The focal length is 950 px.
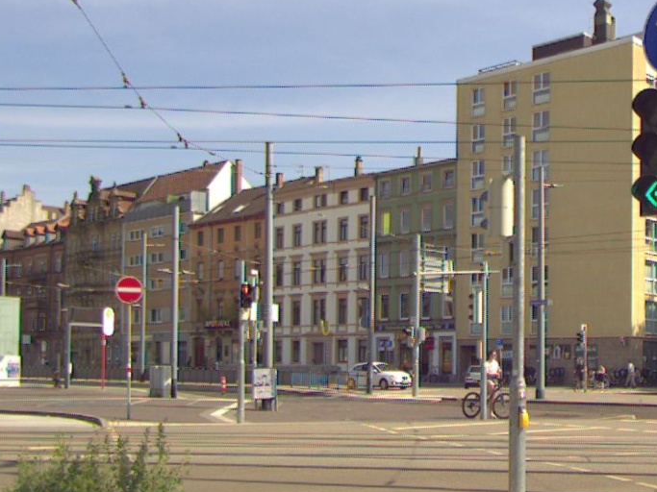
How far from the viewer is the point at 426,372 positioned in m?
73.7

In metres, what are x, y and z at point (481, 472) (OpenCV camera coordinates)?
(1.94, 2.75, 11.68)

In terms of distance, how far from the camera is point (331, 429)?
61.0ft

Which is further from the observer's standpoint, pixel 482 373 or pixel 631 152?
pixel 482 373

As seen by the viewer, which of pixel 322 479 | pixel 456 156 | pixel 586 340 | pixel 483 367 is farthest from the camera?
pixel 456 156

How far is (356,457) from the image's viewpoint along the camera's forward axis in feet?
43.5

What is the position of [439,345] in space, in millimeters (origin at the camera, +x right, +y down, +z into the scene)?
(8831, 7547, 74346)

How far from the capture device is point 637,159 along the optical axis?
6251 millimetres

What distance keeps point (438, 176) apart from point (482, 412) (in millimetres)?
52738

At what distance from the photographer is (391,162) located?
3096 inches

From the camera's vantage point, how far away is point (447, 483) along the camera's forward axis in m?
10.7

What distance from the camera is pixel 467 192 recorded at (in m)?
73.3

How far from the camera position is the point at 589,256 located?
211ft

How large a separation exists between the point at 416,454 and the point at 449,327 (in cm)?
6030

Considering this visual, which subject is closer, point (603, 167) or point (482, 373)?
point (482, 373)

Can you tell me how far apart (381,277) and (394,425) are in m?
59.8

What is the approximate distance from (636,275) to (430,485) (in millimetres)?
55822

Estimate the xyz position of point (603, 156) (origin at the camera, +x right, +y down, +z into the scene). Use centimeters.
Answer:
(1897, -599, 6424)

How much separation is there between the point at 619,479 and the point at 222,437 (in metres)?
7.71

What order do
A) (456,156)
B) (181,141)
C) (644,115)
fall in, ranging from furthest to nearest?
(456,156), (181,141), (644,115)

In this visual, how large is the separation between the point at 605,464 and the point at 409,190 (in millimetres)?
66073

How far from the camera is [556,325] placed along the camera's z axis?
65710 millimetres

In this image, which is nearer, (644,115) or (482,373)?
(644,115)
